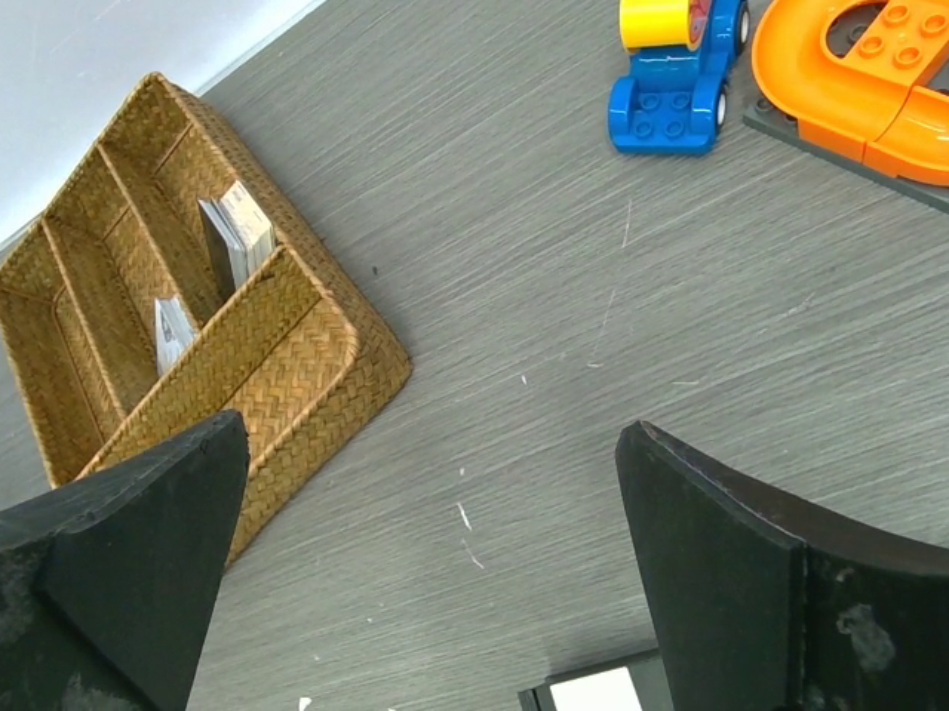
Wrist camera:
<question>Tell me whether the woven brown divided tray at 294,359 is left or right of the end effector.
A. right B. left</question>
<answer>B.</answer>
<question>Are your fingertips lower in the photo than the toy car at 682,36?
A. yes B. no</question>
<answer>A.</answer>
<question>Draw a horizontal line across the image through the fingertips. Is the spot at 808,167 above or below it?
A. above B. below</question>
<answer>A.</answer>
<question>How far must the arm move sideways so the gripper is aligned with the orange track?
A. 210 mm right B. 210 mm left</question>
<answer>A.</answer>
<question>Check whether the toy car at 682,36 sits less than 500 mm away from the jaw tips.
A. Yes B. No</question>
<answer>A.</answer>
